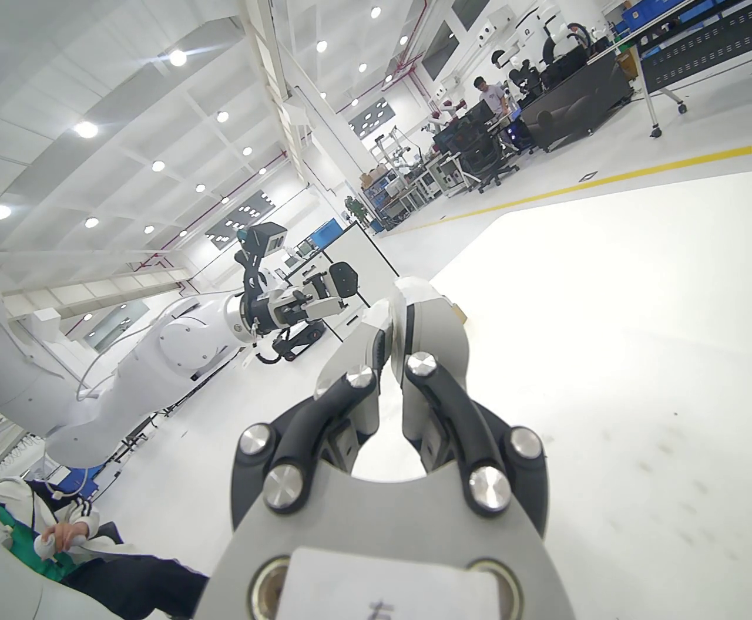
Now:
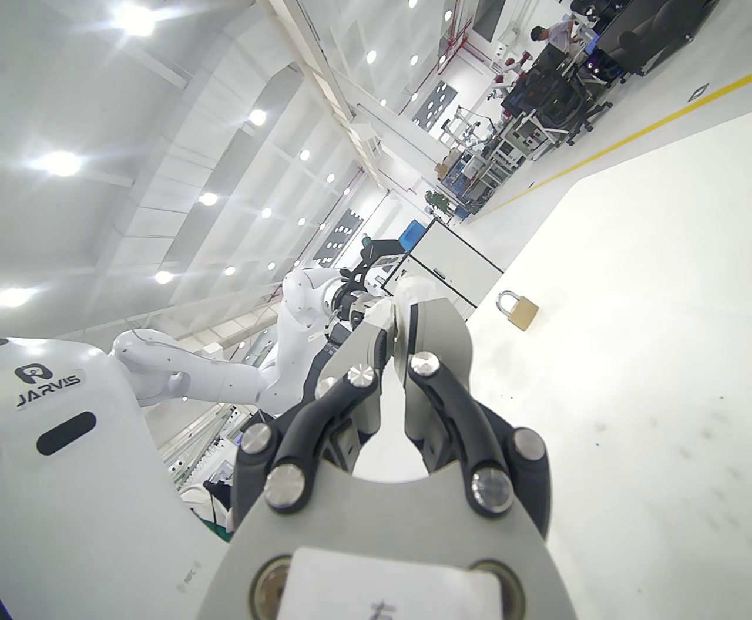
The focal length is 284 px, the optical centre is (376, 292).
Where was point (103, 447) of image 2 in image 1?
out of view
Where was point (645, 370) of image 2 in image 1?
[590, 384]
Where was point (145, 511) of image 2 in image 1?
out of view
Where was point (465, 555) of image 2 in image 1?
on the gripper
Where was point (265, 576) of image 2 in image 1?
on the gripper
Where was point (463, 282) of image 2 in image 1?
[373, 290]
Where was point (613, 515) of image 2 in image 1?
[571, 534]
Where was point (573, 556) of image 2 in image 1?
hidden
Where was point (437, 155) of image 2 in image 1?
[365, 165]
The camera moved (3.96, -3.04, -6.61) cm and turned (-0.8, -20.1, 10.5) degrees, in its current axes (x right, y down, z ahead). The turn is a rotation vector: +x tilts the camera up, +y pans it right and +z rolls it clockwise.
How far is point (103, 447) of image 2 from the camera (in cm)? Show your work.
In image 1: out of view, so can't triangulate
Estimated depth ≈ 33.1 cm
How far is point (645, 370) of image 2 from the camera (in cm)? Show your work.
In image 1: (590, 384)
Lens distortion: too large to triangulate
Estimated depth ≈ 22.2 cm
